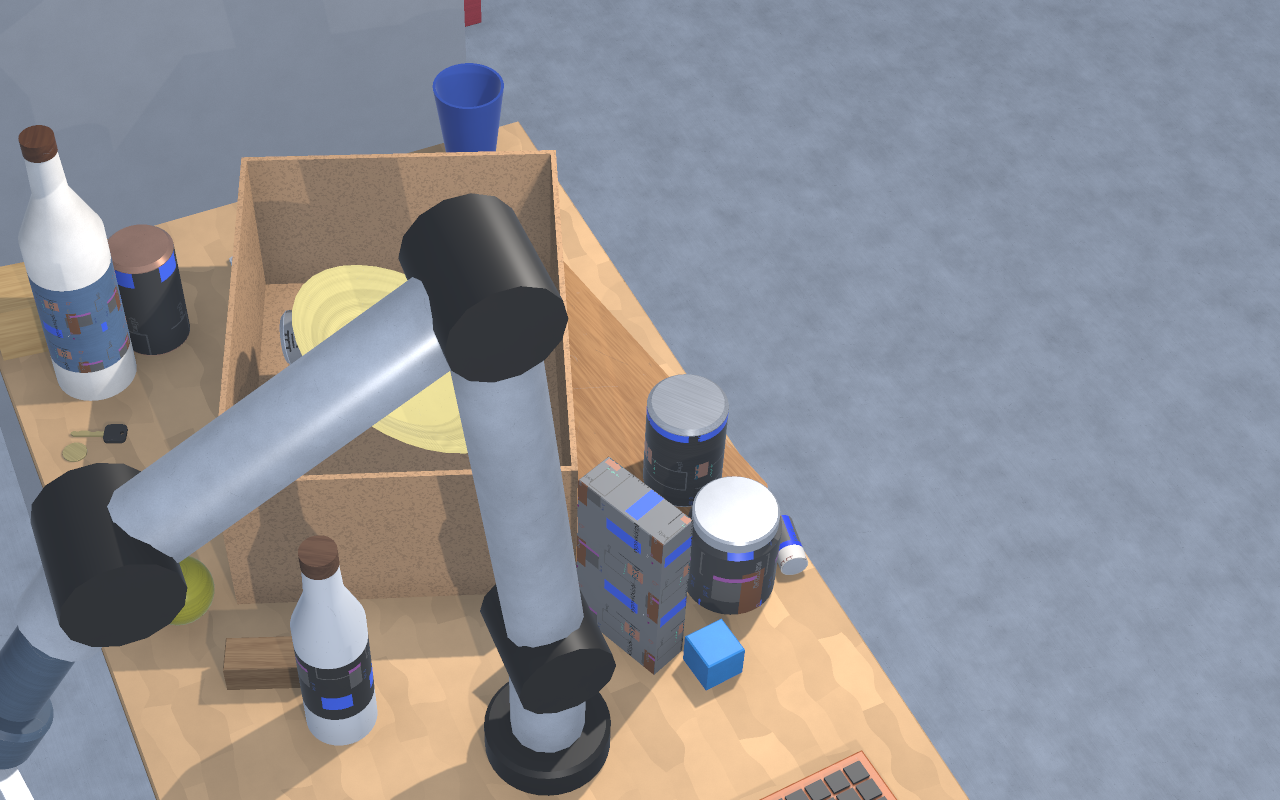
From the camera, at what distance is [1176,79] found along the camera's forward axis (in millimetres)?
3458

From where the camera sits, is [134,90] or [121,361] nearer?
[121,361]

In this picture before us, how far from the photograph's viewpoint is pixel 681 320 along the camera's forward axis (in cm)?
302.7

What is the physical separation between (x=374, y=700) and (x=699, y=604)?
0.991ft

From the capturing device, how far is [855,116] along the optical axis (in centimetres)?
336.1

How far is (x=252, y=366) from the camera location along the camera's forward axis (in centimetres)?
185.6

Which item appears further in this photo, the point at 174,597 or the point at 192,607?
the point at 192,607

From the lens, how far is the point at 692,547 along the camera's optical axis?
1699 mm

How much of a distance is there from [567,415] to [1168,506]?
140.9 cm

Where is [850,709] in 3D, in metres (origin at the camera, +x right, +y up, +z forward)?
(0.181, -0.266, 1.682)

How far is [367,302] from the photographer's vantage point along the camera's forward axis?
1778 millimetres

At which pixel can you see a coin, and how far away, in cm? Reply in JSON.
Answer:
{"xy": [75, 452], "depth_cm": 183.7}

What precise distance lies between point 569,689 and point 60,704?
1244mm

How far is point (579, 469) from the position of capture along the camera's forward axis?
1.847 m

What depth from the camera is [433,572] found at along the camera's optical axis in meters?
1.718

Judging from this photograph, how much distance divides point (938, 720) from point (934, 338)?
2.266ft

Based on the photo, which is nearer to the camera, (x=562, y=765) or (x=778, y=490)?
(x=562, y=765)

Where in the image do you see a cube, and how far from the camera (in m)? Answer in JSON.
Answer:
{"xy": [713, 654], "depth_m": 1.670}

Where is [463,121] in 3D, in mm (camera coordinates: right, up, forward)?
(-185, 292, 2051)
